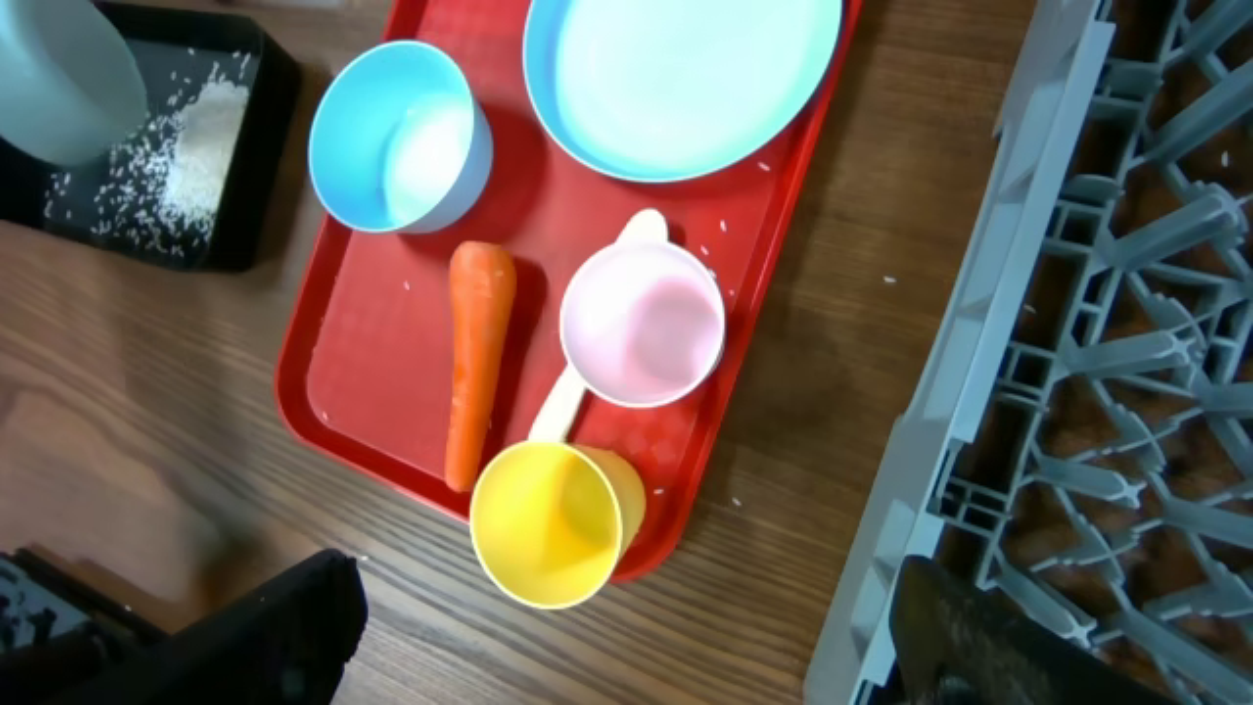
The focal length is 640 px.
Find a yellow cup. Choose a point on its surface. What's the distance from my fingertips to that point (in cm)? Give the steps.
Where the fingertips would meet: pixel (618, 584), depth: about 9.5 cm
Yellow cup: pixel (558, 492), depth: about 35.2 cm
Forward = object depth - fingertip depth = 35.2 - 9.5 = 25.7 cm
Right of the fingertips: about -3.4 cm
Down from the fingertips: about 4.3 cm
Straight-line distance = sqrt(forward^2 + right^2 + down^2) = sqrt(25.7^2 + (-3.4)^2 + 4.3^2) = 26.3 cm
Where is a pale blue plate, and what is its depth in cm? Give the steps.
Position in the image: (668, 79)
Edges: (529, 91), (813, 91)
Span in the image = 813 - 529 = 284 px
Physical span: about 16.6 cm
Depth = focal length * physical span / span in the image = 640 * 16.6 / 284 = 37.4 cm
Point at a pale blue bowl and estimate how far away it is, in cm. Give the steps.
Position in the image: (398, 136)
Edges: (400, 42), (400, 230)
Span in the image = 230 - 42 = 188 px
Physical span: about 11.6 cm
Depth = focal length * physical span / span in the image = 640 * 11.6 / 188 = 39.5 cm
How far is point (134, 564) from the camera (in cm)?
48.0
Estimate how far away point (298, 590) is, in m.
0.078
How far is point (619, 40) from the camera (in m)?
0.387
